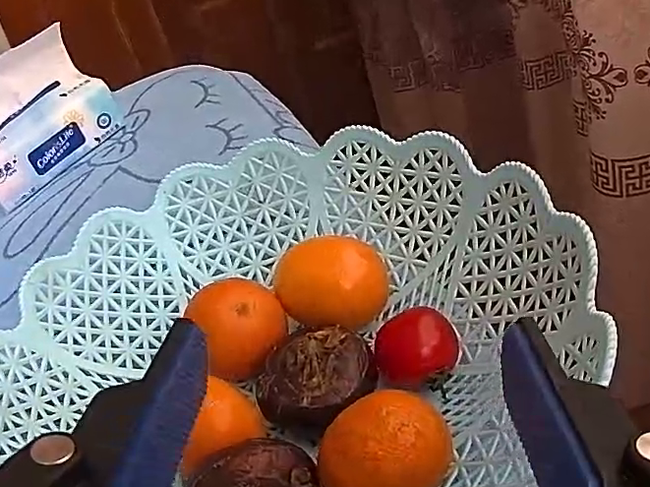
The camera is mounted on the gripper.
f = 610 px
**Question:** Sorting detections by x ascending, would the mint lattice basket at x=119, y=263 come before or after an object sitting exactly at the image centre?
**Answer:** before

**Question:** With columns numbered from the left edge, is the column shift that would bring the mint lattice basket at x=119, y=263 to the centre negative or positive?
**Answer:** positive

